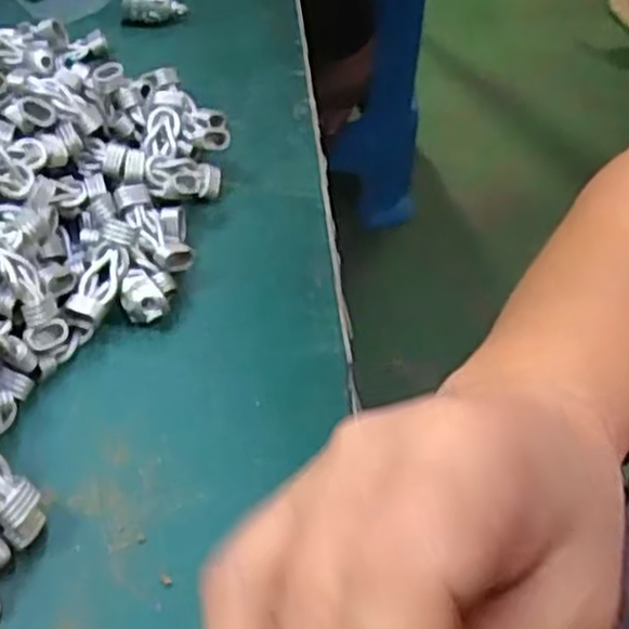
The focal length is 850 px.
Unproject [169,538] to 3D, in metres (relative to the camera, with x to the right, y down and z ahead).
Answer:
(-0.048, 0.073, 0.275)

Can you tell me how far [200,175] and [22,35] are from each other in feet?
0.382

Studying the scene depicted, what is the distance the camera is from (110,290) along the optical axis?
12.71 inches

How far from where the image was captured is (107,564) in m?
0.264

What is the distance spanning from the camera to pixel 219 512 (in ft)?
0.933

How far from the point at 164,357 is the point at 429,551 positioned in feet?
0.621

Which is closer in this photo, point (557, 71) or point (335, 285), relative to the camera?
point (335, 285)

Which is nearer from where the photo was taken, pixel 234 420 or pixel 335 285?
pixel 234 420

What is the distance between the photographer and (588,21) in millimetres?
1849

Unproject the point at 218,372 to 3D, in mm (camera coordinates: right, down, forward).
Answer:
(-38, 23, 330)

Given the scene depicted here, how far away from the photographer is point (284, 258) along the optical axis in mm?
370

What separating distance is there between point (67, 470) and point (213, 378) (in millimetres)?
68

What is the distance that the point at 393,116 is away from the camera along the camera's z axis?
4.460 ft

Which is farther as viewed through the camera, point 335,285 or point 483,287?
point 483,287

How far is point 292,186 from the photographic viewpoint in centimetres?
40.2

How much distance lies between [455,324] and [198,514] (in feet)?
3.974

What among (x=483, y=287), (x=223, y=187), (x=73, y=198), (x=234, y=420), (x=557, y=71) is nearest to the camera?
(x=234, y=420)

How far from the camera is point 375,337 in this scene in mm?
1422

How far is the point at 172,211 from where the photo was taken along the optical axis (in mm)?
356

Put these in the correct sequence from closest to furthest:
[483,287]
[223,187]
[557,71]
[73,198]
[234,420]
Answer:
1. [234,420]
2. [73,198]
3. [223,187]
4. [483,287]
5. [557,71]

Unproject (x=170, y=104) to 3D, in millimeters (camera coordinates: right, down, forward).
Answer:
(-66, -95, 377)

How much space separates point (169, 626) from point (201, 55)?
1.053 feet

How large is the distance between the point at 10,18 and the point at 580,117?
54.02 inches
